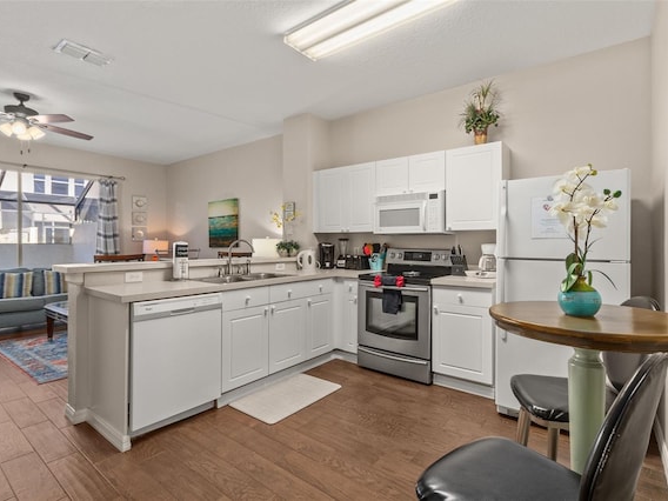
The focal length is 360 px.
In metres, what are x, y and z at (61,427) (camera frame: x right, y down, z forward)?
(-1.84, 1.20, 2.52)

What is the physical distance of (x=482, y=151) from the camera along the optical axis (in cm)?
318

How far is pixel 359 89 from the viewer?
381 cm

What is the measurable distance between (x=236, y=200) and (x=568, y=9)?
5.06 m

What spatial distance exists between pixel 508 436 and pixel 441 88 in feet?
10.7

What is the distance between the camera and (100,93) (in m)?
4.05

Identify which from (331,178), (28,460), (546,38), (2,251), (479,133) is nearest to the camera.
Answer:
(28,460)

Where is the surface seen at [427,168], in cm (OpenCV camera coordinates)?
(94, -82, 354)

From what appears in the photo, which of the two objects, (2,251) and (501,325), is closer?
(501,325)

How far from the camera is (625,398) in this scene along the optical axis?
2.58ft

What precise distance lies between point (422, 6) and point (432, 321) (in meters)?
2.39

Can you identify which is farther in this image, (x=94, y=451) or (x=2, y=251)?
(x=2, y=251)

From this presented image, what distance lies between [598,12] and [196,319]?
3.58m

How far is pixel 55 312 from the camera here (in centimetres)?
435

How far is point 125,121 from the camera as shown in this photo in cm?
497

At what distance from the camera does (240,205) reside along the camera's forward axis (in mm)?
6150

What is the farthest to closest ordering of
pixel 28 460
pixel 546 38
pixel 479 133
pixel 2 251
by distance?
1. pixel 2 251
2. pixel 479 133
3. pixel 546 38
4. pixel 28 460

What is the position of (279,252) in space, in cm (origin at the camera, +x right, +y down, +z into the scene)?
(-67, 2, 451)

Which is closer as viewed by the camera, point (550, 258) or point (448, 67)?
point (550, 258)

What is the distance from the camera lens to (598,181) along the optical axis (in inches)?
88.3

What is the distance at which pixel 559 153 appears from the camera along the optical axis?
10.2ft

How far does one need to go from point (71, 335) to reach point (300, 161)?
298 centimetres

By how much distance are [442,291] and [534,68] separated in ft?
7.33
